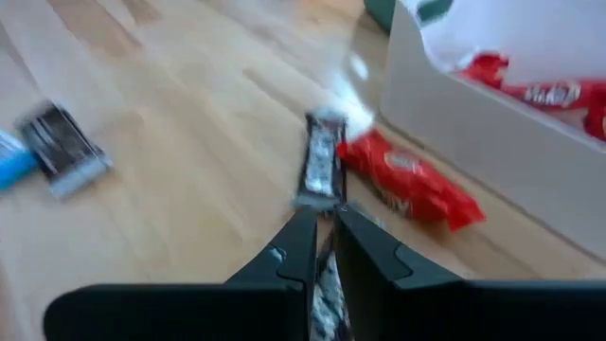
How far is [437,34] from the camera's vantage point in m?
0.25

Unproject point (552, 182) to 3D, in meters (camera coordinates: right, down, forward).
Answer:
(0.130, 0.007, 0.157)

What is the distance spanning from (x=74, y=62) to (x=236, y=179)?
0.19 metres

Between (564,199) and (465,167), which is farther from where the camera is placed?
(465,167)

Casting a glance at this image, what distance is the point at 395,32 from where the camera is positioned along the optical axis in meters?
0.18

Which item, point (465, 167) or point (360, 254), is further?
point (465, 167)

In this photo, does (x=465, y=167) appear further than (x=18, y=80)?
No

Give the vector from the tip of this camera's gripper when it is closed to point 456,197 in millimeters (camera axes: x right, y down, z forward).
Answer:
(68, -4, 44)

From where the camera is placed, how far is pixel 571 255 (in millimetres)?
161

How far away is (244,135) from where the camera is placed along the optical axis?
208 millimetres

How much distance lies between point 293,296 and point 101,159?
7.13 inches

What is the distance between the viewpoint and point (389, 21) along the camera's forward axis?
320 mm

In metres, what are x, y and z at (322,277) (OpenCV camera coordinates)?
(0.010, 0.049, 0.137)

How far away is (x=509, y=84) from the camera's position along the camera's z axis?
26.1 cm

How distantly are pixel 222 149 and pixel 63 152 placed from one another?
8.9cm

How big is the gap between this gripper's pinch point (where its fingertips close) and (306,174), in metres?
0.07

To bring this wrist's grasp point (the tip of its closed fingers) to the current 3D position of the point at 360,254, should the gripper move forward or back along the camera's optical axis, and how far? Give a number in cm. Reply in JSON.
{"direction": "back", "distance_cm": 3.4}

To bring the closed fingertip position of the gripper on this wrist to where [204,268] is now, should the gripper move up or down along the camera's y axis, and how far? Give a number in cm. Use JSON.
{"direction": "down", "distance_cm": 2.9}

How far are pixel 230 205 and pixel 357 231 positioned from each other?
4.03 inches

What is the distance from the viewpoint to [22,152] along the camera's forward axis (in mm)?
174

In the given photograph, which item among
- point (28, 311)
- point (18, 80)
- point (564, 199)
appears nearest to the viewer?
point (28, 311)

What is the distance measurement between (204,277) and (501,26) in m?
0.29

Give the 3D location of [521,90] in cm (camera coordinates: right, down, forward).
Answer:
(16.5, -5.8, 22.9)

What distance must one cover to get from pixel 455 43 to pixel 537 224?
6.71 inches

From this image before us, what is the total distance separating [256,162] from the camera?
0.19 m

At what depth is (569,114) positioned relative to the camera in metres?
0.22

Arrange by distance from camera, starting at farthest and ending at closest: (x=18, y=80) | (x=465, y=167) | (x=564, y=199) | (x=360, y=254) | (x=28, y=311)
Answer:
(x=18, y=80) > (x=465, y=167) > (x=564, y=199) > (x=28, y=311) > (x=360, y=254)
